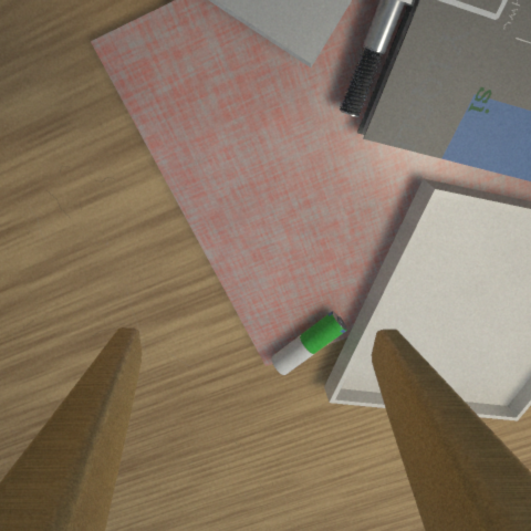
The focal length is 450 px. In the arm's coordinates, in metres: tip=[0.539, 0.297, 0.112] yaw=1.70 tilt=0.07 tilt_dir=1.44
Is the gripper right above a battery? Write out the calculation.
Battery: pixel (309, 343)
Where the gripper would land: (229, 175)
Error right in the picture ≈ 0.048 m
Error up in the picture ≈ -0.102 m
Picture right, in the arm's axes = (cos(yaw), sin(yaw)) = (cos(1.70), sin(1.70)) = (-0.129, 0.992)
Picture up, in the arm's axes = (-sin(yaw), cos(yaw)) = (-0.992, -0.129)
Move = error right * picture right + error up * picture up = 0.048 * (-0.129, 0.992) + (-0.102) * (-0.992, -0.129) = (0.095, 0.061) m
Goal = tip + move = (0.539, 0.297) + (0.095, 0.061) = (0.634, 0.358) m
Length of the move = sqrt(0.095^2 + 0.061^2) = 0.113 m
Lined up (within 0.02 m)? 0.113 >= 0.02, so no
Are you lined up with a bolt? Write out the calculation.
Bolt: pixel (371, 55)
Where the gripper would land: (229, 175)
Error right in the picture ≈ 0.058 m
Error up in the picture ≈ 0.057 m
Picture right, in the arm's axes = (cos(yaw), sin(yaw)) = (cos(1.70), sin(1.70)) = (-0.129, 0.992)
Picture up, in the arm's axes = (-sin(yaw), cos(yaw)) = (-0.992, -0.129)
Move = error right * picture right + error up * picture up = 0.058 * (-0.129, 0.992) + 0.057 * (-0.992, -0.129) = (-0.064, 0.050) m
Goal = tip + move = (0.539, 0.297) + (-0.064, 0.050) = (0.475, 0.347) m
Length of the move = sqrt((-0.064)^2 + 0.050^2) = 0.081 m
Lined up (within 0.02 m)? 0.081 >= 0.02, so no
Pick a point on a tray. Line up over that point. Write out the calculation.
Tray: pixel (478, 298)
Where the gripper would land: (229, 175)
Error right in the picture ≈ 0.154 m
Error up in the picture ≈ -0.080 m
Picture right, in the arm's axes = (cos(yaw), sin(yaw)) = (cos(1.70), sin(1.70)) = (-0.129, 0.992)
Picture up, in the arm's axes = (-sin(yaw), cos(yaw)) = (-0.992, -0.129)
Move = error right * picture right + error up * picture up = 0.154 * (-0.129, 0.992) + (-0.080) * (-0.992, -0.129) = (0.059, 0.163) m
Goal = tip + move = (0.539, 0.297) + (0.059, 0.163) = (0.598, 0.460) m
Length of the move = sqrt(0.059^2 + 0.163^2) = 0.173 m
Lined up already (within 0.02 m)? 0.173 >= 0.02, so no
